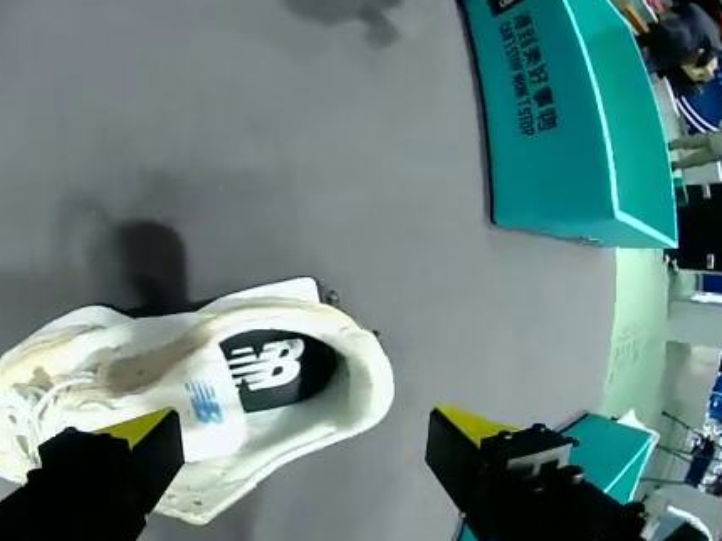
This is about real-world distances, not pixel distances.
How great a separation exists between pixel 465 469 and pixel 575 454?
17.75 inches

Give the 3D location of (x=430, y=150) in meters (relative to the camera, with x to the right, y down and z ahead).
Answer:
(0.067, -0.111, 0.315)

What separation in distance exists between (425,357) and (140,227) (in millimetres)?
258

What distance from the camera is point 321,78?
26.6 cm

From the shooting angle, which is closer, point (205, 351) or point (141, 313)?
point (205, 351)

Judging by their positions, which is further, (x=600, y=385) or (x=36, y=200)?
(x=600, y=385)

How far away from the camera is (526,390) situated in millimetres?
393

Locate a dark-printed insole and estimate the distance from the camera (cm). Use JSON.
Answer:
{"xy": [264, 367], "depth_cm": 20.2}

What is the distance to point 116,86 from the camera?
192 millimetres

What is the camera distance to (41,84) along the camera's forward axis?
16.0cm

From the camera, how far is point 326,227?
0.882 feet

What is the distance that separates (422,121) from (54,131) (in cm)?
31.1

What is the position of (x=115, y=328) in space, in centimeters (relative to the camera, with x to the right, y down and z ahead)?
(-13.3, 3.1, 15.9)

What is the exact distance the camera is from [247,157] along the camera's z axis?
0.241m

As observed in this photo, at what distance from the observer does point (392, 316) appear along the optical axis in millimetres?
297

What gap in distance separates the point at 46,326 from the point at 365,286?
9.64 inches

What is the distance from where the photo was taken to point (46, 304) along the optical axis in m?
0.172
